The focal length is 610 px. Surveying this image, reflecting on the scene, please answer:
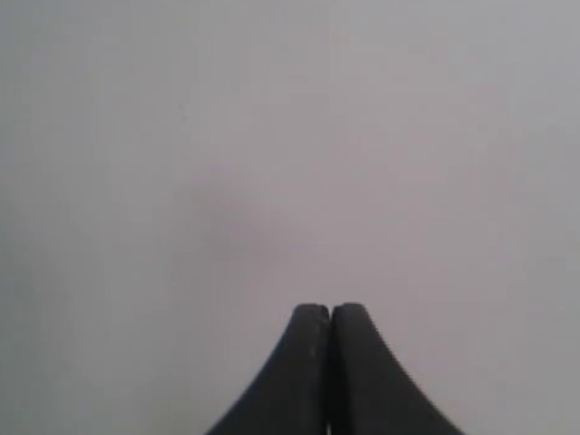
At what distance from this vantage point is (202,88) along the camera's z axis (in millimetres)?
633

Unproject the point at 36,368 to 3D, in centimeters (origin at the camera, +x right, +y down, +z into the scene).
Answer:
(-29.1, 17.3, 74.1)

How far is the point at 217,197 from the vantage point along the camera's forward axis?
664 millimetres

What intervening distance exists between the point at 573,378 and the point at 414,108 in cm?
35.8

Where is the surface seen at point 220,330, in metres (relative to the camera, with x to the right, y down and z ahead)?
(-0.078, 0.127, 0.708)

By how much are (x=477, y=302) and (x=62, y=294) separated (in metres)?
0.464

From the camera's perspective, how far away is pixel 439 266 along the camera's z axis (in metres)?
0.668

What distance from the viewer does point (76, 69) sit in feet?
2.096

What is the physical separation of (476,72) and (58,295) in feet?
1.699

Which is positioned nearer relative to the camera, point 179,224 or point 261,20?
point 261,20

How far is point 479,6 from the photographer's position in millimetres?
591

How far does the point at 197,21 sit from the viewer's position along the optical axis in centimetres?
61.2

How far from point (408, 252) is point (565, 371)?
22.7cm

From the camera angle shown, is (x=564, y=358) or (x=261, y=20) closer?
(x=261, y=20)

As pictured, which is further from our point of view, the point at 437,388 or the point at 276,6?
the point at 437,388

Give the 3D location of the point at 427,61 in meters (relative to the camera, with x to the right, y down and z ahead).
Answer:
(0.140, -0.160, 0.610)

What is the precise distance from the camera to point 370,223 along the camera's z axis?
2.166 feet

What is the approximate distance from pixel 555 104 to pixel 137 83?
1.421 ft

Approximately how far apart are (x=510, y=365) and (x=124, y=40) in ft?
1.796

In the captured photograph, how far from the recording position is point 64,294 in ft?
2.333

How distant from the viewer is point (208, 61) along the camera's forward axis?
2.047 ft
